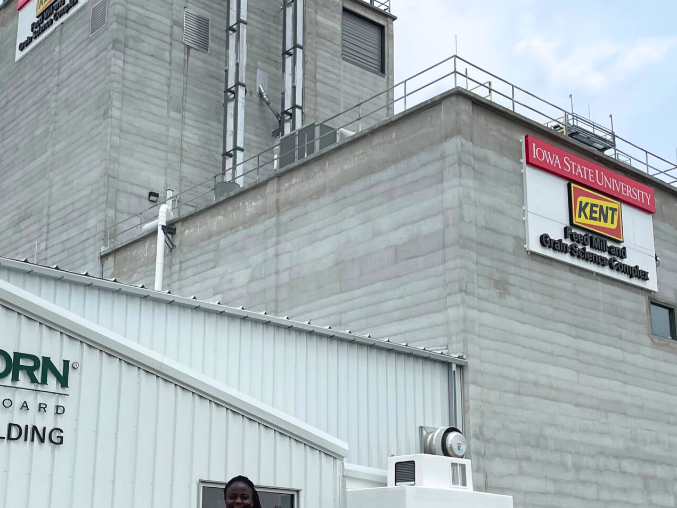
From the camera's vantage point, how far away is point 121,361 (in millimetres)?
15112

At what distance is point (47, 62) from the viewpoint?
130ft

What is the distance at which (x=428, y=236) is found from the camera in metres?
25.3

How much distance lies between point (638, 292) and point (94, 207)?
17767 millimetres

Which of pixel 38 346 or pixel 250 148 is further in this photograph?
pixel 250 148

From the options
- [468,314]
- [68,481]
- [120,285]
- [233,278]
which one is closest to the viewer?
[68,481]

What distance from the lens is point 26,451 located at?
540 inches

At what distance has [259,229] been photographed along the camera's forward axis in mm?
30077

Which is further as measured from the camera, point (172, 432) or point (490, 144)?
point (490, 144)

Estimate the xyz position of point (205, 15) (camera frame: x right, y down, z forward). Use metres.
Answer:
(-5.04, -8.98, 39.21)

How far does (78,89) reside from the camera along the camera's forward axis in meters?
37.1

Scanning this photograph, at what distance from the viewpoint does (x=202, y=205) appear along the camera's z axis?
36.3m

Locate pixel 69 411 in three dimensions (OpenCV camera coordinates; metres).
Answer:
(-3.82, 2.23, 14.30)

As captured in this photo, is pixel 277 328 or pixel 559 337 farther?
pixel 559 337

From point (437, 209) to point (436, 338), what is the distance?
123 inches

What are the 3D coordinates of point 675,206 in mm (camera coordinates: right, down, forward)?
(10071, -1407, 32094)

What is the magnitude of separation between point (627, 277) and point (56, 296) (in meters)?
17.3

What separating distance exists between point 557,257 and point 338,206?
19.1ft

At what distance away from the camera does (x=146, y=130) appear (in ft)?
119

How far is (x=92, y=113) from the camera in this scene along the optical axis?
36.1 m

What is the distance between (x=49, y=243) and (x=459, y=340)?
62.6 feet

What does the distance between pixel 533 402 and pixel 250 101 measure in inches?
716

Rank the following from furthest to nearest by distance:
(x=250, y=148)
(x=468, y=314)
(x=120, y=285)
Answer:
(x=250, y=148), (x=468, y=314), (x=120, y=285)
